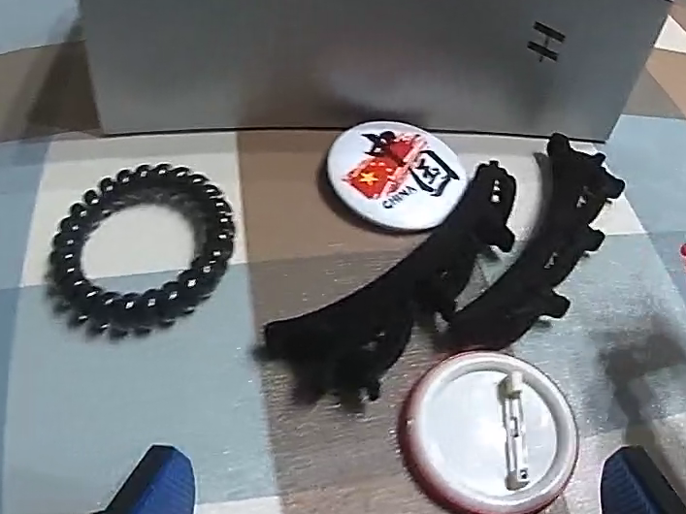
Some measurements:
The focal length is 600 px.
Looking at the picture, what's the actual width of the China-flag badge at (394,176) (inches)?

1.6

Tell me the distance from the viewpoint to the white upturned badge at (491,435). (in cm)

13.3

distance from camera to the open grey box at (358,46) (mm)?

164

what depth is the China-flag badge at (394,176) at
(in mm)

171

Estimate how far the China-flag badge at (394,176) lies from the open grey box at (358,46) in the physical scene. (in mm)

41

